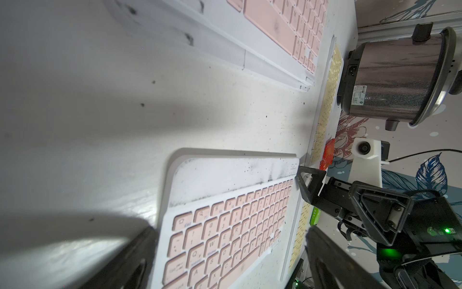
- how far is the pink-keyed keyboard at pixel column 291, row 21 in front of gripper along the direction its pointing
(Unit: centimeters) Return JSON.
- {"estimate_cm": 11.3}
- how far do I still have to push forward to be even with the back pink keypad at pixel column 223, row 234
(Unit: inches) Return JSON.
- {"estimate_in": 1.1}
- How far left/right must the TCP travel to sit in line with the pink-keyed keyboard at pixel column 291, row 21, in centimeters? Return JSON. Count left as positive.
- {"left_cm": -5.5}
